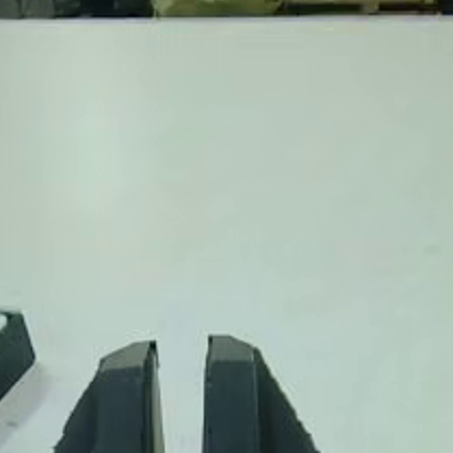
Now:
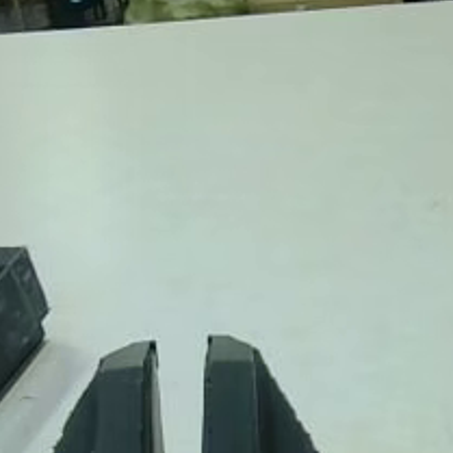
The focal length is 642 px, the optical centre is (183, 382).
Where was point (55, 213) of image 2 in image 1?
[57, 228]
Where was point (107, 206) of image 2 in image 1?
[108, 225]
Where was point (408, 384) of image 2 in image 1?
[373, 440]
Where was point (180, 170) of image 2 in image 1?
[183, 190]
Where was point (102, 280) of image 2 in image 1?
[96, 305]
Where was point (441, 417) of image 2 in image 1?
out of view
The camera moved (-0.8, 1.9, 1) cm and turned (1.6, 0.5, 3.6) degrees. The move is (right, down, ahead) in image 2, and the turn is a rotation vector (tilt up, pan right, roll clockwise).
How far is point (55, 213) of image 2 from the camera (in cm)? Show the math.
In image 1: (57, 228)
Lens distortion: small
Without the rotation = (57, 228) rotated by (-1.6, -0.5, -3.6) degrees = (43, 255)
Parallax in y = 255 - 213 = 42 px
Pixels from centre = 255 - 382 = -127 px
Depth = (focal length × move down - pixels from centre × move ahead) / parallax = (642 × 1.9 - (-127) × 1) / 42 = (1219.8 - (-127)) / 42 = 1346.8 / 42 = 32.1 cm
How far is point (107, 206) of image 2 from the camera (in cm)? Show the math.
In image 1: (108, 225)
Lens distortion: small
Without the rotation = (108, 225) rotated by (-1.6, -0.5, -3.6) degrees = (94, 249)
Parallax in y = 249 - 206 = 43 px
Pixels from centre = 249 - 382 = -133 px
Depth = (focal length × move down - pixels from centre × move ahead) / parallax = (642 × 1.9 - (-133) × 1) / 43 = (1219.8 - (-133)) / 43 = 1352.8 / 43 = 31.5 cm
